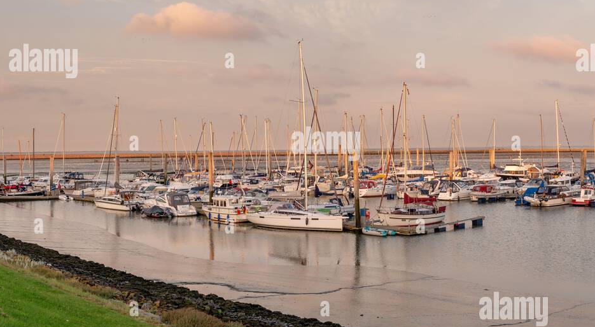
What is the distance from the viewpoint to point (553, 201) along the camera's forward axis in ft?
240

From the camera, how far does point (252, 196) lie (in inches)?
2942

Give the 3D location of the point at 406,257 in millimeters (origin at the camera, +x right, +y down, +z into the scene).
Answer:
(6643, 5769, 40166)

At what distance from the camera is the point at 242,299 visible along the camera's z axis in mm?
27990

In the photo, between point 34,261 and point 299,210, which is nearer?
point 34,261

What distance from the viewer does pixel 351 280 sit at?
3292 cm

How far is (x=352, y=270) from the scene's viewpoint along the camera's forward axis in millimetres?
36098

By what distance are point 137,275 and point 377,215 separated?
3058cm

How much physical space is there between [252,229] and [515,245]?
2099 cm

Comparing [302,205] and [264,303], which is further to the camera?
[302,205]

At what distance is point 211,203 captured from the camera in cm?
6889

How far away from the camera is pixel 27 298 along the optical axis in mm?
18956

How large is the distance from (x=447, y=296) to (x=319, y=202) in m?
48.4

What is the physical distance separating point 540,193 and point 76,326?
6748 cm

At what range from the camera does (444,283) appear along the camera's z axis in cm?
3207

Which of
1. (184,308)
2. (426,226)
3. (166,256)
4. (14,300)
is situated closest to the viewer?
(14,300)

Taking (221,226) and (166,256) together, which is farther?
(221,226)

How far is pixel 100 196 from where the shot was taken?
78.8 meters

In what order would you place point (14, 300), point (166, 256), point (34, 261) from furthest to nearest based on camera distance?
point (166, 256) → point (34, 261) → point (14, 300)

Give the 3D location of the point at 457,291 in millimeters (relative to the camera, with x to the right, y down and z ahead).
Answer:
(7321, 5854, 29921)

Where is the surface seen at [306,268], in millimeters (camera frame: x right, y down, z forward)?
(503, 5840, 36924)

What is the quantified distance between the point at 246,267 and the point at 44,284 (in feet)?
51.8

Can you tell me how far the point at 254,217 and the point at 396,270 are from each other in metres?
21.8
